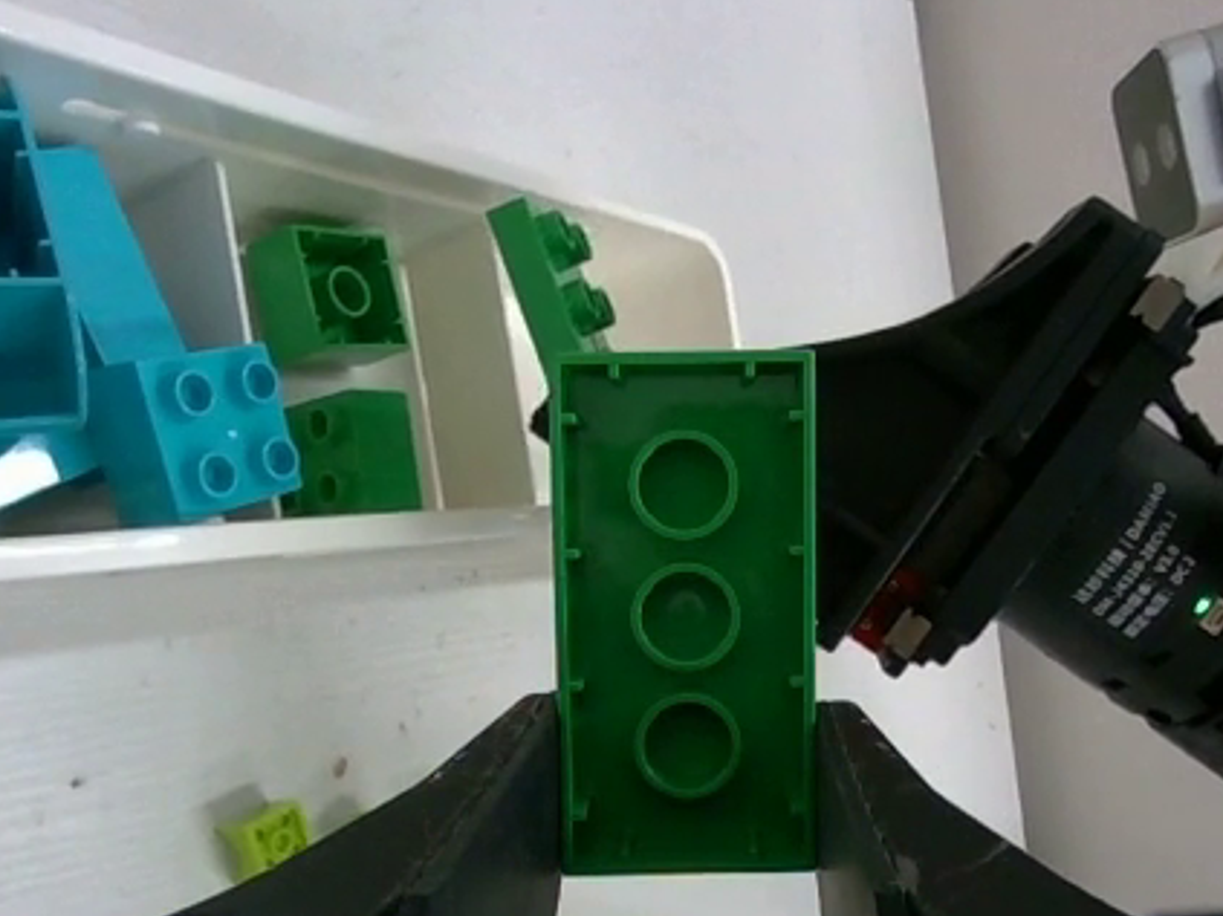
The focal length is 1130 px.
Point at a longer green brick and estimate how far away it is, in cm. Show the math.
Location: (683, 452)
Opposite edges: (683, 353), (683, 871)
Size in pixels = 871 - 353 = 518 px
Physical size: about 6.3 cm
Distance from the camera = focal length * physical size / size in pixels = 1130 * 6.3 / 518 = 13.7 cm
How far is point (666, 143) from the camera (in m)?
0.487
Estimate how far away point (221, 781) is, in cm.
27.5
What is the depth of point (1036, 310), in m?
0.217
